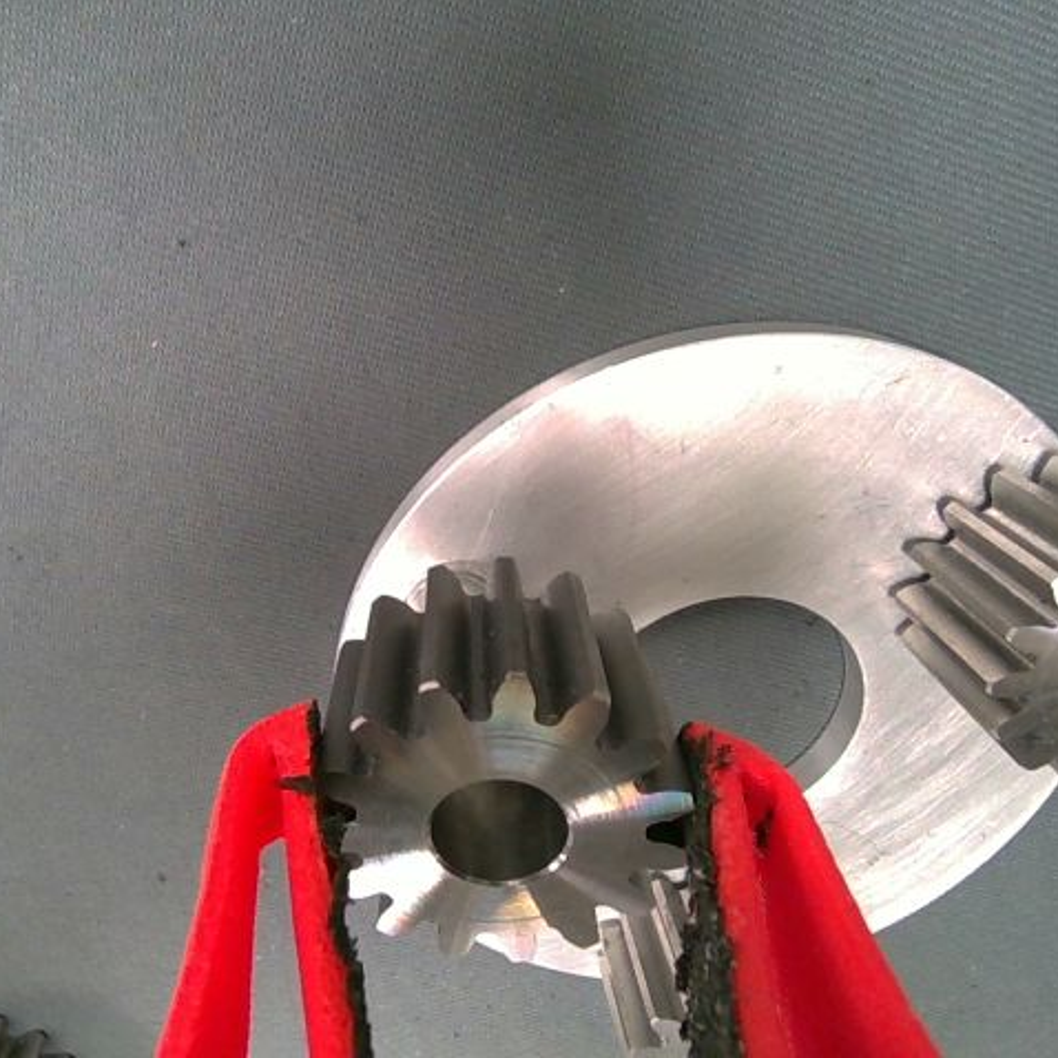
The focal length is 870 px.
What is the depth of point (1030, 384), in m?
0.140
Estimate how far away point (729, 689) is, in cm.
16.4
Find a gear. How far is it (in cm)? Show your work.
Pixel: (503, 764)
Opposite edges: (347, 803), (668, 727)
Apparent size = √((668 − 347)² + (803 − 727)²) = 330 px
Physical size ≈ 3.3 cm
Depth = focal length × physical size / apparent size = 870 × 3.3 / 330 = 8.7 cm
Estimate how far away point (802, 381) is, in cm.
12.9
